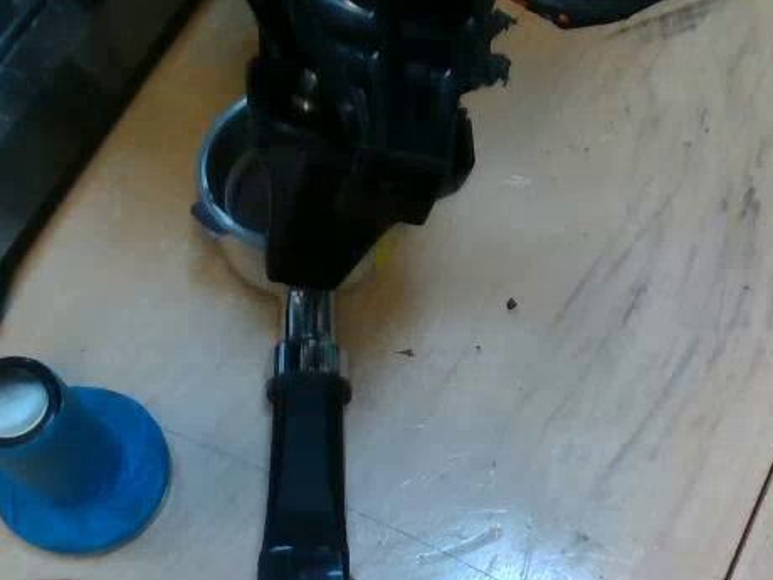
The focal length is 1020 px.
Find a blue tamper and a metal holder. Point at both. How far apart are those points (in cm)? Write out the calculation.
Blue tamper: pixel (71, 458), depth ~ 26.5 cm
Metal holder: pixel (303, 474), depth ~ 29.3 cm
Difference in the image plane ~ 5.5 cm
Depth difference = 29.3 - 26.5 = 2.8 cm
Total distance = sqrt(difference in the image plane**2 + depth difference**2) = sqrt(5.5**2 + 2.8**2) = 6.2 cm
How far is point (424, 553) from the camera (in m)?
0.31
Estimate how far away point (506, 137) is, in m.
0.36
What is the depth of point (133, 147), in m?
0.35
